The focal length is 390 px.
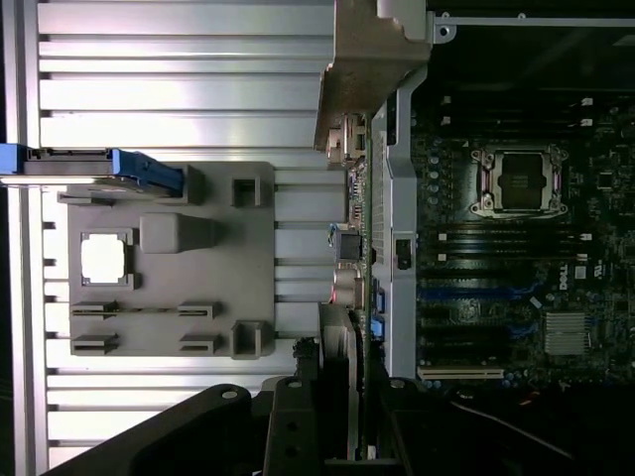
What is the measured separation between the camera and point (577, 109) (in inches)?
15.30

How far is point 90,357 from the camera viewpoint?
0.423m

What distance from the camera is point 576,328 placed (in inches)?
15.82

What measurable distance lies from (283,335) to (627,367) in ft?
1.201

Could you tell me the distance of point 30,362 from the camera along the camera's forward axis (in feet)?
1.383

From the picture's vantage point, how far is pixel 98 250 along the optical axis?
0.394 m

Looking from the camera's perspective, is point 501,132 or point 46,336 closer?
point 501,132

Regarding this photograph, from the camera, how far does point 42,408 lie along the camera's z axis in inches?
16.63

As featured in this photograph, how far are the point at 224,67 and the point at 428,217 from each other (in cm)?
26.5

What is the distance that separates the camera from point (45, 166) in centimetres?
26.1

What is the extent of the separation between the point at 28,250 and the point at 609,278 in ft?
2.031

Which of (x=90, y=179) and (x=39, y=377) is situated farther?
(x=39, y=377)

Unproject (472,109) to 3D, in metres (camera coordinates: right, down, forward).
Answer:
(0.158, -0.135, 0.392)

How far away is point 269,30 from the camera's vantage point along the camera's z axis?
409mm

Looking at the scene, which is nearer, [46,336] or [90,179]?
[90,179]

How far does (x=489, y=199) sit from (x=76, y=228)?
1.409 feet

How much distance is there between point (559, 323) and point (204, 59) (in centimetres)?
46.3

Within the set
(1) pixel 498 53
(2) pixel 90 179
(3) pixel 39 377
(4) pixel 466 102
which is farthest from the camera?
(3) pixel 39 377

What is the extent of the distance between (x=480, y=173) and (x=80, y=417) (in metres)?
0.503

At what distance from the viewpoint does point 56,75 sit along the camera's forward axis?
0.416 m

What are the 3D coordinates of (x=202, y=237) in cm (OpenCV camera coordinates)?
(-10.5, -0.5, 36.0)

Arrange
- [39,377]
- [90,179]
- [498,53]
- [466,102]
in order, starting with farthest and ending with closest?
1. [39,377]
2. [466,102]
3. [498,53]
4. [90,179]

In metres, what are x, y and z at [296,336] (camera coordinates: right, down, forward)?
(-0.022, 0.101, 0.420)
